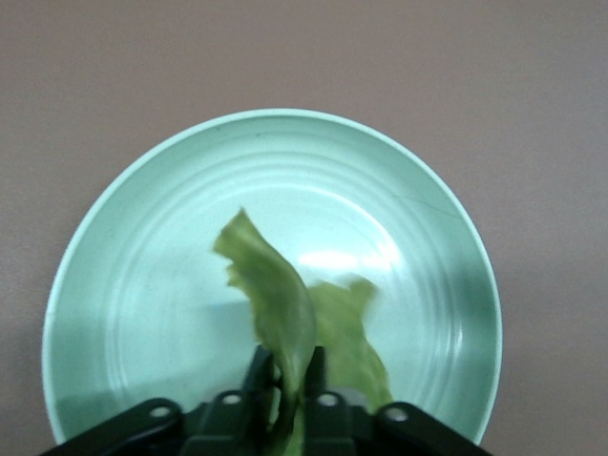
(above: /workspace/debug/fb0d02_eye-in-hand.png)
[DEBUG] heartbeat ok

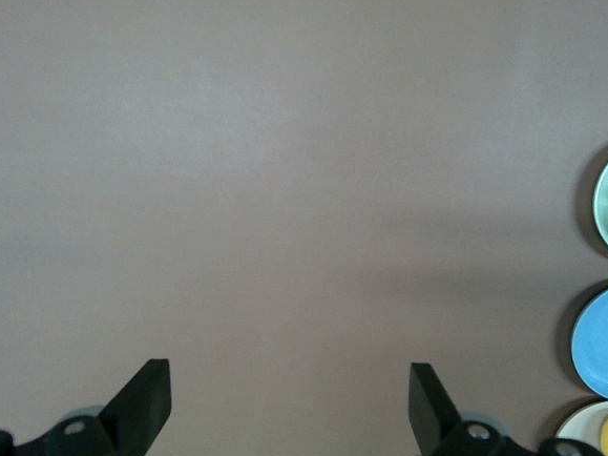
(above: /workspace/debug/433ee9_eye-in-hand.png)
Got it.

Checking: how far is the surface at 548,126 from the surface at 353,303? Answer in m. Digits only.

0.388

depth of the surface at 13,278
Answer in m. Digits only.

0.656

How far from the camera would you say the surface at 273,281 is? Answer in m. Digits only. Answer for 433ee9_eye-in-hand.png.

0.635

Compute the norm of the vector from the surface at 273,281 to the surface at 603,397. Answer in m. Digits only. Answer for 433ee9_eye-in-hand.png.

0.558

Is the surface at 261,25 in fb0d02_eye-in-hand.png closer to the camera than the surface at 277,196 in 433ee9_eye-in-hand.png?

Yes

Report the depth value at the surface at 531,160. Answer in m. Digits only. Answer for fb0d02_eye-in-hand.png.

0.245

